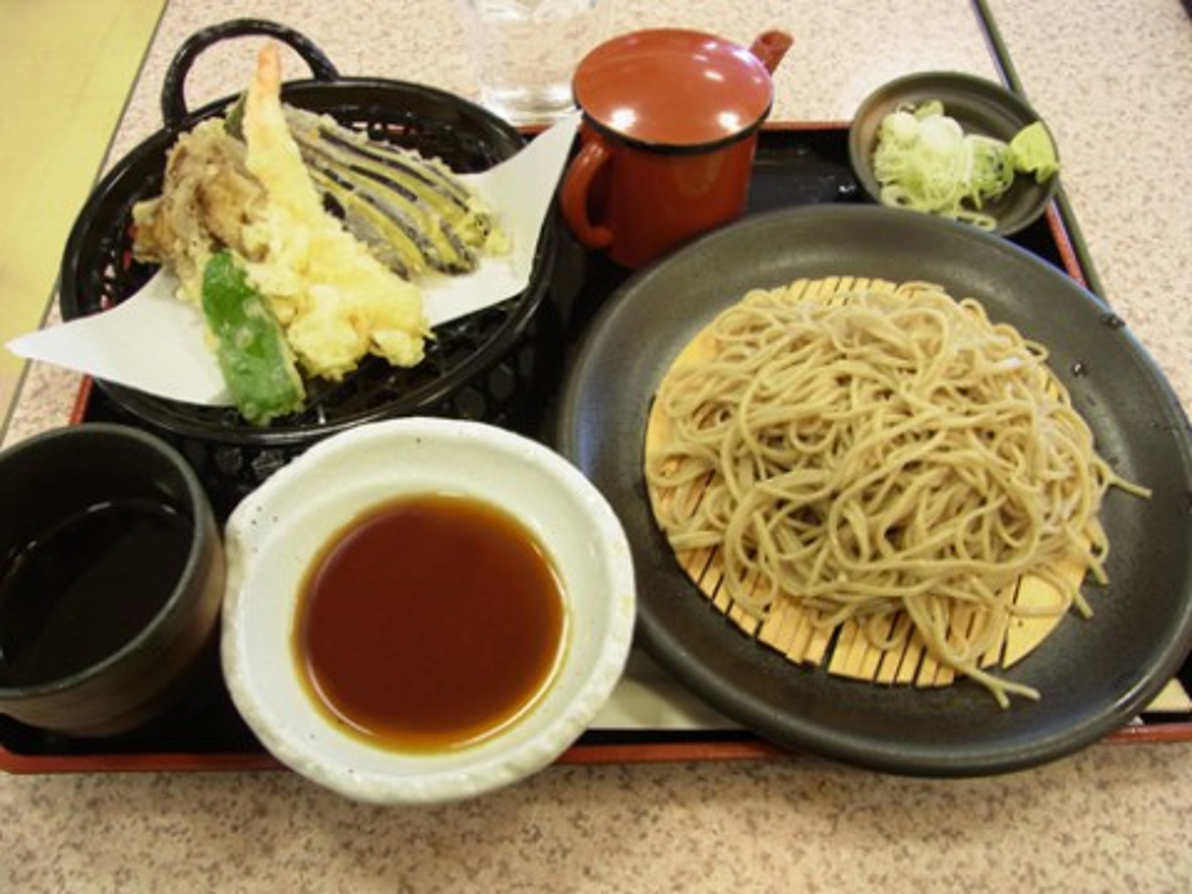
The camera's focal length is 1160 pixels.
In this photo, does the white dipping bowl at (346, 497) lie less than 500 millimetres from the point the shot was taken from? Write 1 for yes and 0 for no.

1

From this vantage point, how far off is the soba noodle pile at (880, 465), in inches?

15.7

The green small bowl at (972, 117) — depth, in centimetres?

53.8

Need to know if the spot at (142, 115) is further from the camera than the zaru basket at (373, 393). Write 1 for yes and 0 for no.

1

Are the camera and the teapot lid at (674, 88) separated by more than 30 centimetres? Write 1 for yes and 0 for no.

1

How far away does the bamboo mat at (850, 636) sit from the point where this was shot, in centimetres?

38.5

